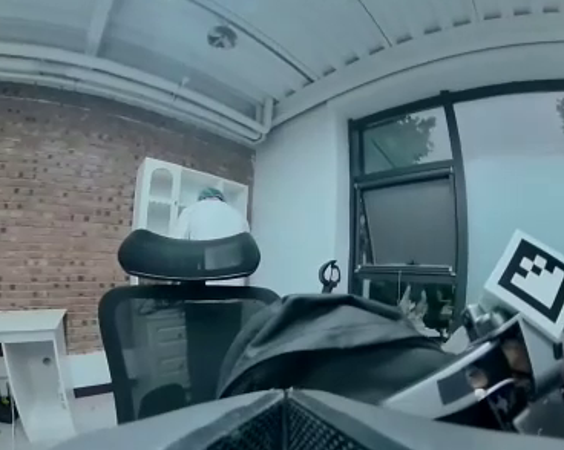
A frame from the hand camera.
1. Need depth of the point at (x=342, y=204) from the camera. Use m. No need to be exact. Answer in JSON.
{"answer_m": 2.00}
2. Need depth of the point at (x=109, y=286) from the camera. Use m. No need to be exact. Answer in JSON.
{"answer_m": 1.55}
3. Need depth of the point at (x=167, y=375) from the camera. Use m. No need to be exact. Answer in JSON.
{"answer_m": 0.49}
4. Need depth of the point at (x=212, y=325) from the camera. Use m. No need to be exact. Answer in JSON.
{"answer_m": 0.59}
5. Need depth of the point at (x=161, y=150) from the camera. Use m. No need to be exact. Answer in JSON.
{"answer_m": 2.02}
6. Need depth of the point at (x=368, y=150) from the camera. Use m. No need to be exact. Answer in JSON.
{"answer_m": 2.14}
